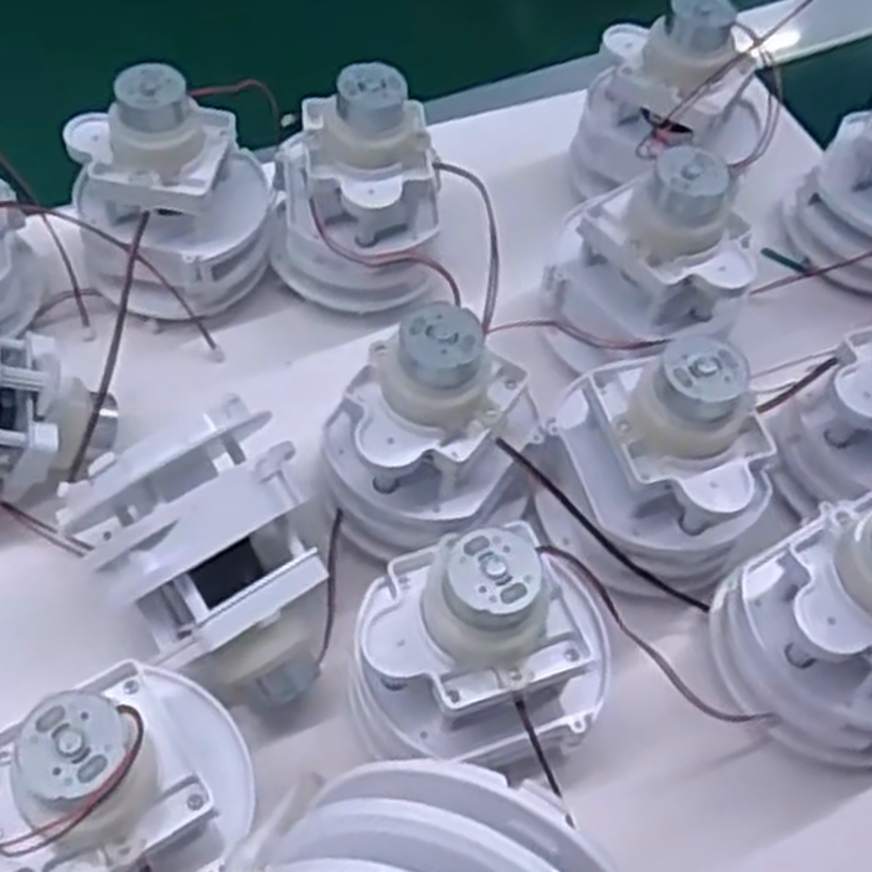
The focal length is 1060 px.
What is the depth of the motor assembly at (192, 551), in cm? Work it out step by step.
Endpoints: (128, 447), (304, 692)
True span ≈ 8.7 cm
Apparent span = √((304 - 128)² + (692 - 447)²) = 302 px
Distance = focal length · true span / apparent span = 1060 · 8.7 / 302 = 30.5 cm
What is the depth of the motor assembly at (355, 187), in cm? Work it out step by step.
Endpoints: (363, 62), (351, 313)
True span ≈ 9.1 cm
Apparent span = √((363 - 351)² + (313 - 62)²) = 251 px
Distance = focal length · true span / apparent span = 1060 · 9.1 / 251 = 38.4 cm
